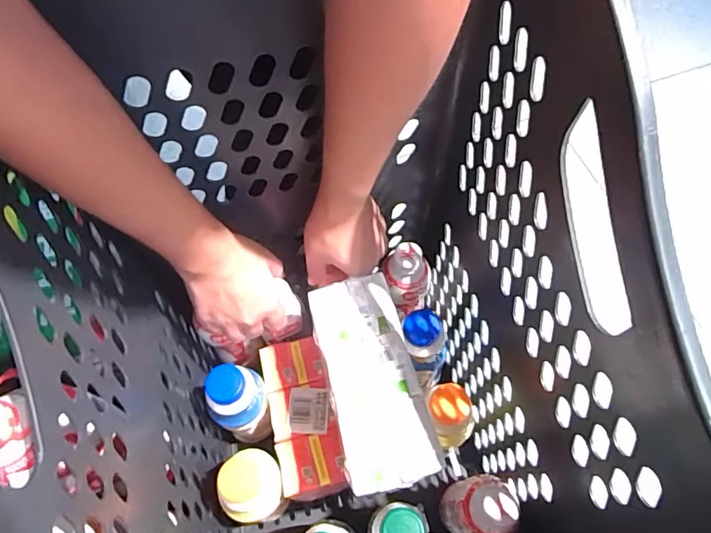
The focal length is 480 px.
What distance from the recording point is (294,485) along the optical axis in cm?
50.7

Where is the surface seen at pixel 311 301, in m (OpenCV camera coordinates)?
(-0.045, 0.036, 0.491)

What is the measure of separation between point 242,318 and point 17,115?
0.27 m

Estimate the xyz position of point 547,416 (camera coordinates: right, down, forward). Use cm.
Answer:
(16.1, 12.6, 40.0)

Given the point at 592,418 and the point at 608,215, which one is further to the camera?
the point at 592,418

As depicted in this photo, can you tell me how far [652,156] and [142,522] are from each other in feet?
1.40

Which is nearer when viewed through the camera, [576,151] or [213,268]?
[576,151]

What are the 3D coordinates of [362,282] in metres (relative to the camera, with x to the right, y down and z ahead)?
(0.007, 0.016, 0.497)

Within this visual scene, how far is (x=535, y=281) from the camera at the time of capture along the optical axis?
375 mm

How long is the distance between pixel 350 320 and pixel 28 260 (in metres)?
0.27

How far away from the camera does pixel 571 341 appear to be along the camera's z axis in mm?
343

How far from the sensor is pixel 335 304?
1.607ft

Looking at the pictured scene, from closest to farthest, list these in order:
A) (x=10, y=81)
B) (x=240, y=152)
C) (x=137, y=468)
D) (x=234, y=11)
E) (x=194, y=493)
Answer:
(x=10, y=81) → (x=234, y=11) → (x=137, y=468) → (x=240, y=152) → (x=194, y=493)

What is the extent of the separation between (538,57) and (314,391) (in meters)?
0.40

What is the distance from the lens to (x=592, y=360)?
0.32 meters

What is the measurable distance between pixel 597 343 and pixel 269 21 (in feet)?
1.04

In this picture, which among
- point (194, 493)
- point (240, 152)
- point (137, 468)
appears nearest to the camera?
point (137, 468)

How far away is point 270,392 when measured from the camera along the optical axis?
0.55 metres

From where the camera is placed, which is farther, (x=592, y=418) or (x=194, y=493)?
(x=194, y=493)

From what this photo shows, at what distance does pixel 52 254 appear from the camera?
348 millimetres

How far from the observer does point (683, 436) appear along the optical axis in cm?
25.4

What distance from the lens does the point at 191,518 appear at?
462 millimetres

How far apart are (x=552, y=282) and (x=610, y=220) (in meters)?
0.08
